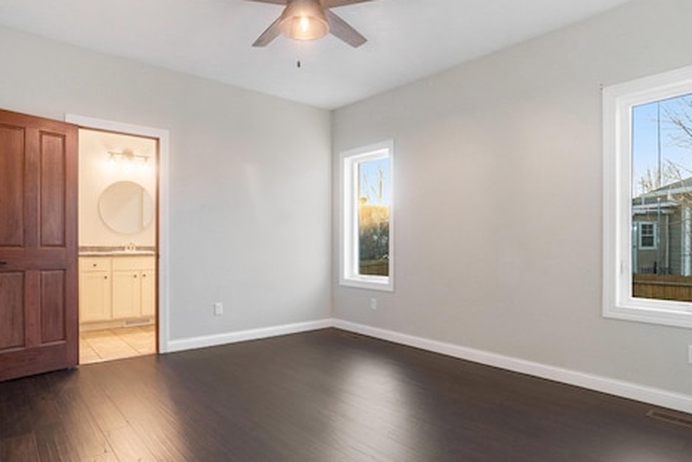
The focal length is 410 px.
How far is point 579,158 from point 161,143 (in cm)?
386

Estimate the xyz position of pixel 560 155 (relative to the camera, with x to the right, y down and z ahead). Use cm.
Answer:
(177, -62, 354)

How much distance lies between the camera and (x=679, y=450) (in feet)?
7.55

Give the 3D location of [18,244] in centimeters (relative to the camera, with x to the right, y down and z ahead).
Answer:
(-272, 11, 333)

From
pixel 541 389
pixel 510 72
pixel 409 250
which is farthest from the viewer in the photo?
pixel 409 250

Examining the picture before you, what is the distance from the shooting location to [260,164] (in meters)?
5.00

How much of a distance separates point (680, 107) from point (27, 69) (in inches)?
203

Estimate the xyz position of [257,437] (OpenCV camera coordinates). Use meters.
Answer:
(-0.52, 1.21, 2.35)

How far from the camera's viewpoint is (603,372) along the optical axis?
323 cm

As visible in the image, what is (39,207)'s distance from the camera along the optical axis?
3429mm

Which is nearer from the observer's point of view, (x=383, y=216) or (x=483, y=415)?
(x=483, y=415)

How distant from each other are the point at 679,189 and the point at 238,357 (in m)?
3.93

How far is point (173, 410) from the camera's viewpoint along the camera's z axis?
2704 mm

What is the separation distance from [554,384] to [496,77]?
2732 millimetres

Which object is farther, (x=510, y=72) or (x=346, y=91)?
(x=346, y=91)

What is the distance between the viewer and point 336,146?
5.68 metres

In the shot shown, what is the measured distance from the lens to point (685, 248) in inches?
121

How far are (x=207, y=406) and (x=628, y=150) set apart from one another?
365 centimetres

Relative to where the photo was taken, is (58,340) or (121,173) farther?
(121,173)

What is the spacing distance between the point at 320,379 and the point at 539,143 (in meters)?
2.75

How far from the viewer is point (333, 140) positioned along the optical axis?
18.8 ft

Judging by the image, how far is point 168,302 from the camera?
420 centimetres

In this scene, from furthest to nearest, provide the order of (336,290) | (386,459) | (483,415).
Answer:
(336,290)
(483,415)
(386,459)
